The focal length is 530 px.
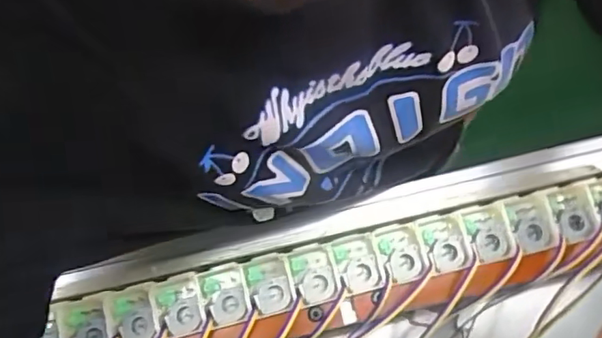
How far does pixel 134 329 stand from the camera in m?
0.40

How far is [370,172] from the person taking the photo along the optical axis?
1.295ft

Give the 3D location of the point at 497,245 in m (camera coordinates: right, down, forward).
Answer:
(0.156, 0.061, 0.420)

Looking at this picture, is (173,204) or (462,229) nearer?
(173,204)

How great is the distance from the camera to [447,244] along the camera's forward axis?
0.42 meters

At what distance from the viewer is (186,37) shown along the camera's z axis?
0.806ft

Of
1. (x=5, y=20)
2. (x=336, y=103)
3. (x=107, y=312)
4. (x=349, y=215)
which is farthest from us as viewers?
(x=349, y=215)

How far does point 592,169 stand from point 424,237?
159mm

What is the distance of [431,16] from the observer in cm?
26.0

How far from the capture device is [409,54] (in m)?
0.28

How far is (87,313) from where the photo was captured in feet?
1.31

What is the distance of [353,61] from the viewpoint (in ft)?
0.90

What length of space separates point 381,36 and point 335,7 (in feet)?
0.10

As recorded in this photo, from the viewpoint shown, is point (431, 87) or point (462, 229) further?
point (462, 229)

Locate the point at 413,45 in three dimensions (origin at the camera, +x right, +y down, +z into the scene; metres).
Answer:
(0.059, -0.064, 0.274)

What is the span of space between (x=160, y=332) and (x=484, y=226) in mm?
264

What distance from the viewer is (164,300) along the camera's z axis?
1.339ft

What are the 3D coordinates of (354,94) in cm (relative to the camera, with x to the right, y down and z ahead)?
(3.0, -4.2, 29.6)

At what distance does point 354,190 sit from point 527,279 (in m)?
0.16

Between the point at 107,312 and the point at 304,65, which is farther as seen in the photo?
the point at 107,312

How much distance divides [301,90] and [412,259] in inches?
7.47

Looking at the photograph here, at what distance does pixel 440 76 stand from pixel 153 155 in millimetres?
163

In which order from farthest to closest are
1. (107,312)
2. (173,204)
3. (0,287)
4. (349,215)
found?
(349,215) → (107,312) → (173,204) → (0,287)
